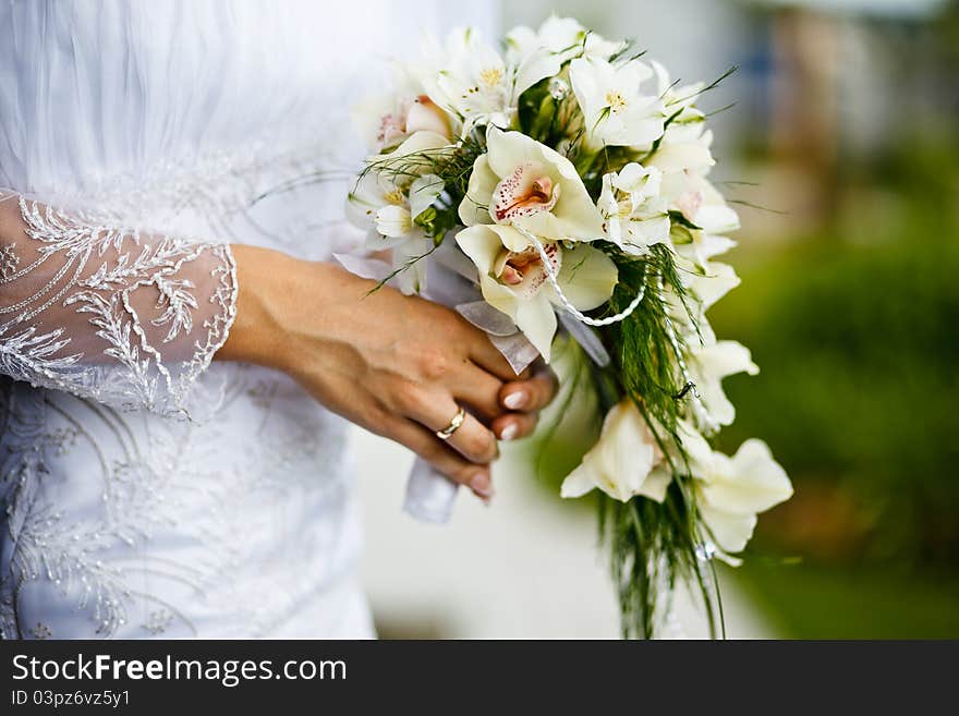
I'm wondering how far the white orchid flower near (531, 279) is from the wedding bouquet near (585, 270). ~1.1 in
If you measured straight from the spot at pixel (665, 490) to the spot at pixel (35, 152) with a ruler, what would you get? ~15.0 in
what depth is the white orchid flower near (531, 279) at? ~28.6 in
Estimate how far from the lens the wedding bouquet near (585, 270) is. ~28.8 in
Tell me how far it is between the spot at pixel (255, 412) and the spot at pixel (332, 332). ~3.5 in
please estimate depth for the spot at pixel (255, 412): ~32.4 in
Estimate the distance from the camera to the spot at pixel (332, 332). ~30.0 in
